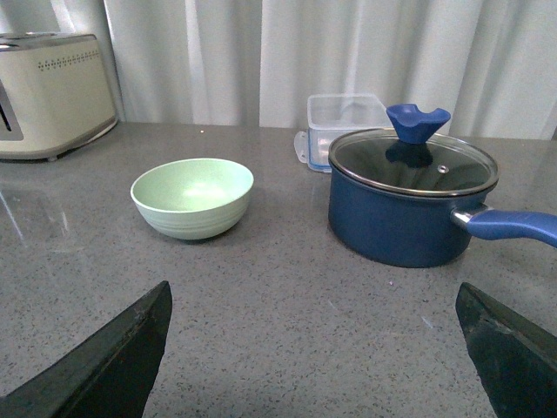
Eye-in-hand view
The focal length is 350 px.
Operator: Answer left or right: which side of the hand is the blue knob on in the photo?
Robot: Right
Operator: With the green bowl near (190, 199) as the reference, is the blue knob to its left or right in the image?
Robot: Right
Operator: Advancing 20 centimetres: do the gripper fingertips stop short of the green bowl near (190, 199)? True or false?
Robot: True
Operator: Relative to the green bowl near (190, 199), is the blue knob up or down in the image?
Robot: Up
Operator: Would 10 centimetres of travel straight ahead put the fingertips short of the blue knob? True or false?
Robot: True
